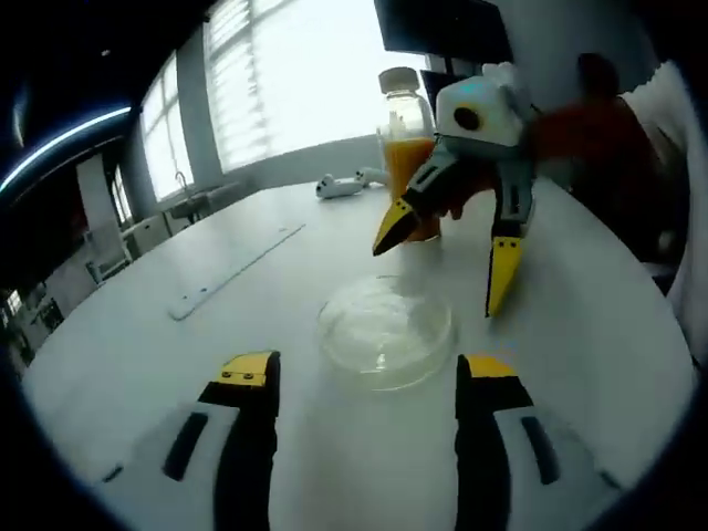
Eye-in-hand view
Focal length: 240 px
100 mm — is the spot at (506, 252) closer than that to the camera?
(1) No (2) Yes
(1) No

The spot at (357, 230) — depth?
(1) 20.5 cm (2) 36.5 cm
(2) 36.5 cm

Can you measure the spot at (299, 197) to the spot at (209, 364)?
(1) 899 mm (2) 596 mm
(2) 596 mm

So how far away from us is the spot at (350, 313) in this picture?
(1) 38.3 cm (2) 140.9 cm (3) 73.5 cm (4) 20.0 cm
(4) 20.0 cm

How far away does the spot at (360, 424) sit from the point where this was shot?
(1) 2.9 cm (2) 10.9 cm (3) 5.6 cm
(2) 10.9 cm

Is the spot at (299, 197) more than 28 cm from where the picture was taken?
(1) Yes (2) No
(1) Yes

